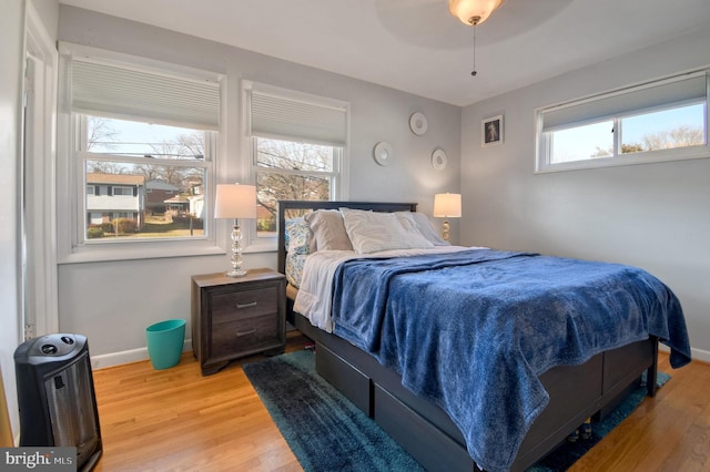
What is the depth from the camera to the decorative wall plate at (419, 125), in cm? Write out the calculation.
Edge pixels: (418, 112), (418, 135)
Real size across the view ~ 28.7 cm
Size in pixels = 135 - 112 = 23 px
Focal length ~ 320 px
Distance from the camera = focal length * real size / size in pixels = 320 * 28.7 / 23 = 399.3 cm
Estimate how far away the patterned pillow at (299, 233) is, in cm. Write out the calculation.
Edge pixels: (298, 217), (298, 254)
Real size across the view ~ 32.4 cm
Size in pixels = 254 - 217 = 37 px
Distance from the camera = focal length * real size / size in pixels = 320 * 32.4 / 37 = 280.2 cm
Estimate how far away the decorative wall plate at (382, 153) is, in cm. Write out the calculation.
Edge pixels: (382, 141), (382, 166)
Real size across the view ~ 27.9 cm
Size in pixels = 166 - 141 = 25 px
Distance from the camera = focal length * real size / size in pixels = 320 * 27.9 / 25 = 357.1 cm
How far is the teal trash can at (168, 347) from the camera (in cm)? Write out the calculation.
Edge pixels: (165, 320), (165, 369)
Real size across the view ~ 35.4 cm
Size in pixels = 369 - 320 = 49 px
Distance from the camera = focal length * real size / size in pixels = 320 * 35.4 / 49 = 231.2 cm
